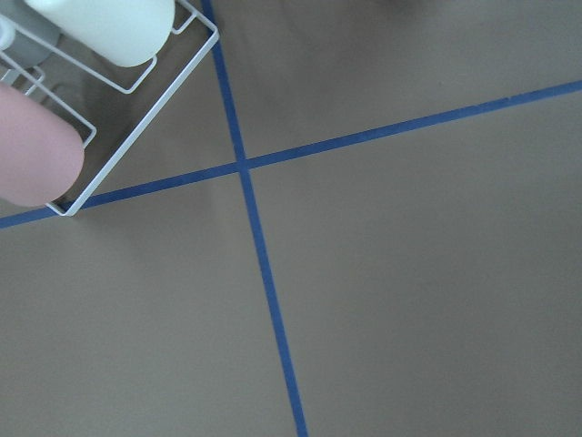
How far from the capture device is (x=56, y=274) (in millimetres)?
407

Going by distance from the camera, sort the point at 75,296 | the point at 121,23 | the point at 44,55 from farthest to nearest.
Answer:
the point at 75,296
the point at 44,55
the point at 121,23

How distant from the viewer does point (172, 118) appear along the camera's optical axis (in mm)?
412

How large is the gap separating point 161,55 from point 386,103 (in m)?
0.224

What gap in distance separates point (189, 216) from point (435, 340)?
0.875ft

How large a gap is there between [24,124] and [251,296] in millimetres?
234

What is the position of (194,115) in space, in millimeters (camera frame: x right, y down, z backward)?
(-95, -103, -412)

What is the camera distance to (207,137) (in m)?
0.412

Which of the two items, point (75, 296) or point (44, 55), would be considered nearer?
point (44, 55)

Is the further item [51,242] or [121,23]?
[51,242]

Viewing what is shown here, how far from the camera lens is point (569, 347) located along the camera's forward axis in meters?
0.412

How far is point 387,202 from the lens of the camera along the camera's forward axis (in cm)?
41.2

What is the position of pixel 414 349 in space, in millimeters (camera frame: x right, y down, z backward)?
(119, 124, -410)

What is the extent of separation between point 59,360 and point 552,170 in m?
0.513

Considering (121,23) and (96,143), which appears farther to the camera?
(96,143)

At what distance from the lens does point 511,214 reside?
0.413 meters

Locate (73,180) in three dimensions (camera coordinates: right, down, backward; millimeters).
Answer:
(-176, -33, -341)

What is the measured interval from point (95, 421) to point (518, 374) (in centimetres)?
41.1

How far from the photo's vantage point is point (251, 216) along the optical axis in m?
0.411

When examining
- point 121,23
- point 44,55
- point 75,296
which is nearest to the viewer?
point 121,23

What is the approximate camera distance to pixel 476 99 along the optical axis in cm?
41.5

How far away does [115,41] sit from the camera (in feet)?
0.994

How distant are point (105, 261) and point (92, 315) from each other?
5.3 cm
